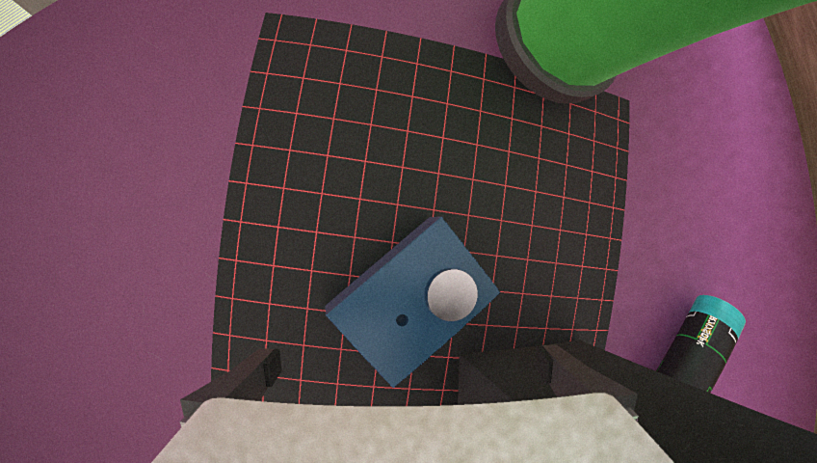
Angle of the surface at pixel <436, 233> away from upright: 90 degrees
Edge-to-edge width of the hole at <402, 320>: 0.6 cm
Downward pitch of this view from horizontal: 78 degrees
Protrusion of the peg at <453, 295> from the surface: 0.7 cm
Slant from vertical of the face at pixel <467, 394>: 0 degrees
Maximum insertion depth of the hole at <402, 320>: 0.7 cm
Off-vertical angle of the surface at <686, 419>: 0 degrees
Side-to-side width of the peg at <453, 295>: 2.6 cm
